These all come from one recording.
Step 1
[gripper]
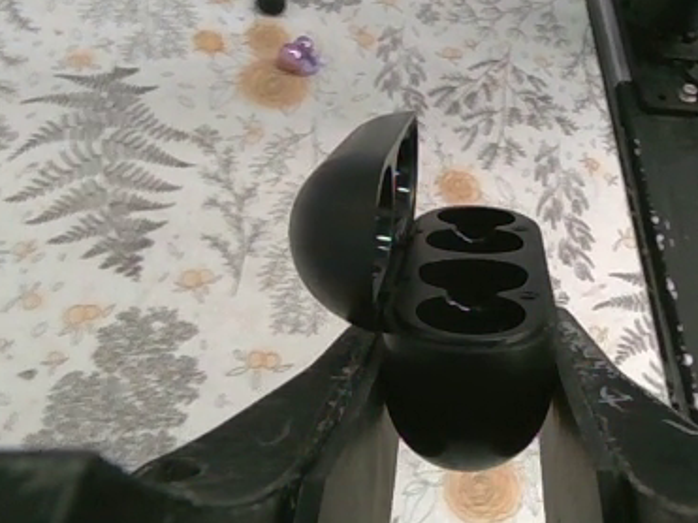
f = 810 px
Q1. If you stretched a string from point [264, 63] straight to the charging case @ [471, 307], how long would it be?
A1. The actual distance between point [264, 63] and the charging case @ [471, 307] is close to 47.1 centimetres.

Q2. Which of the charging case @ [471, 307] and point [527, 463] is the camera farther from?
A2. Depth comparison of the charging case @ [471, 307] and point [527, 463]: the farther is point [527, 463].

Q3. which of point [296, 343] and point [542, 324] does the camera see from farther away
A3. Between point [296, 343] and point [542, 324], the more distant from the lens is point [296, 343].

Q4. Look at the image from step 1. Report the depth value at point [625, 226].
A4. Along the camera's viewing axis, point [625, 226] is 50.6 centimetres out.

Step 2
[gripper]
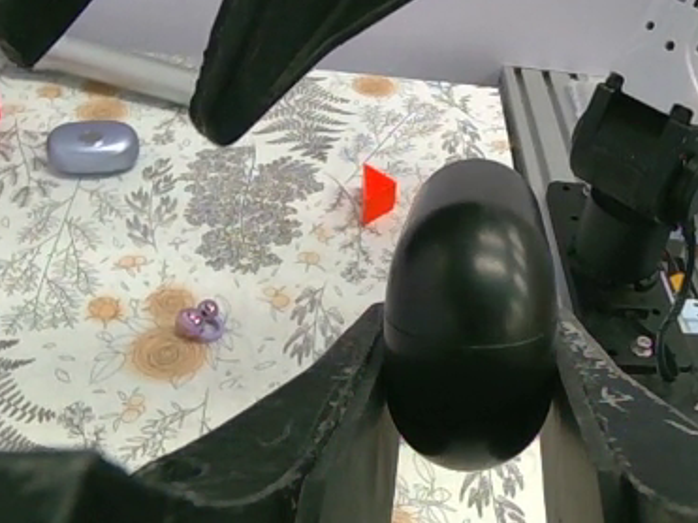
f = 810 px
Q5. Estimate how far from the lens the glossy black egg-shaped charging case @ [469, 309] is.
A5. The glossy black egg-shaped charging case @ [469, 309] appears at a camera distance of 10.3 centimetres.

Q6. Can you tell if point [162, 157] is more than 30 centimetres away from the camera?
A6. yes

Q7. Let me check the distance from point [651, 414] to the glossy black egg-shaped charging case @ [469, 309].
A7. The direct distance between point [651, 414] and the glossy black egg-shaped charging case @ [469, 309] works out to 2.6 centimetres.

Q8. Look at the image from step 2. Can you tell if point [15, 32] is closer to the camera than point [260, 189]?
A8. yes

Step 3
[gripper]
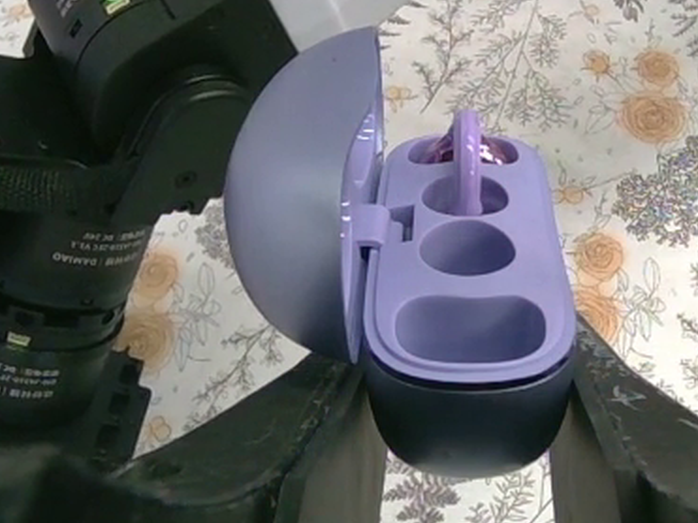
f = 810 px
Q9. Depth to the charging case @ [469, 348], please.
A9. The camera sees the charging case @ [469, 348] at a depth of 10.4 centimetres.

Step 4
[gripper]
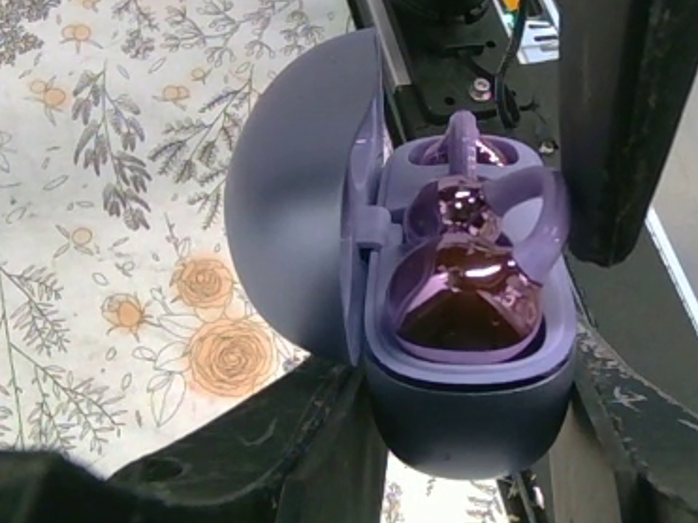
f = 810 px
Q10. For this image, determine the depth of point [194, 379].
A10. In this image, the depth of point [194, 379] is roughly 39.6 centimetres.

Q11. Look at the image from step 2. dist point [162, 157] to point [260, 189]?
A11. The Euclidean distance from point [162, 157] to point [260, 189] measures 8.5 centimetres.

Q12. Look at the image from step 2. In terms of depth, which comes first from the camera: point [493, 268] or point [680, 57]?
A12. Comparing how far point [493, 268] and point [680, 57] are from the camera, the nearer is point [493, 268].

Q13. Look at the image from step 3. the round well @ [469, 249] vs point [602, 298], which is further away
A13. When the round well @ [469, 249] and point [602, 298] are compared by camera distance, the farther is point [602, 298].

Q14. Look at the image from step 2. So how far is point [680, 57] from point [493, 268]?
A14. A straight line from point [680, 57] to point [493, 268] would be 39.5 centimetres long.

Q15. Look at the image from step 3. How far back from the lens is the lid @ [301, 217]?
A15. The lid @ [301, 217] lies at roughly 10.2 centimetres from the camera.

